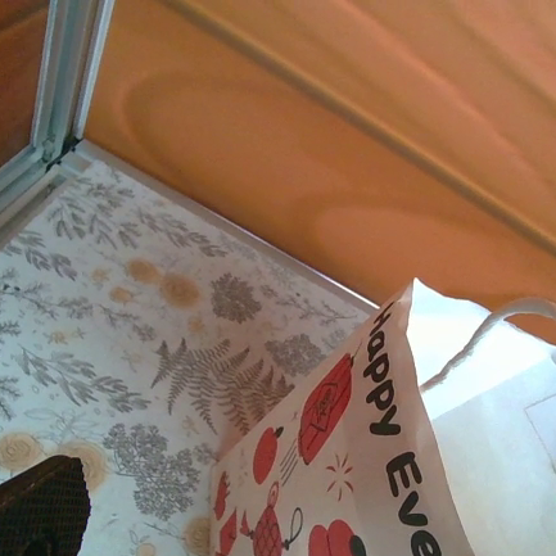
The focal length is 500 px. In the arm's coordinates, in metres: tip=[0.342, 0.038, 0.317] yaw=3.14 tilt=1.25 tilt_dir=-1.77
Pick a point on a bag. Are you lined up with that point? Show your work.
Bag: pixel (338, 519)
Where the gripper would land if it went straight down: below the picture
Error right in the picture ≈ 0.070 m
Error up in the picture ≈ 0.037 m
Picture right, in the arm's axes = (cos(yaw), sin(yaw)) = (cos(3.14), sin(3.14)) = (-1.000, 0.002)
Picture up, in the arm's axes = (-sin(yaw), cos(yaw)) = (-0.002, -1.000)
Move = error right * picture right + error up * picture up = 0.070 * (-1.000, 0.002) + 0.037 * (-0.002, -1.000) = (-0.070, -0.037) m
Target = tip + move = (0.342, 0.038) + (-0.070, -0.037) = (0.272, 0.001) m
Distance to move = sqrt((-0.070)^2 + (-0.037)^2) = 0.079 m
Lined up (within 0.02 m)? 0.079 >= 0.02, so no
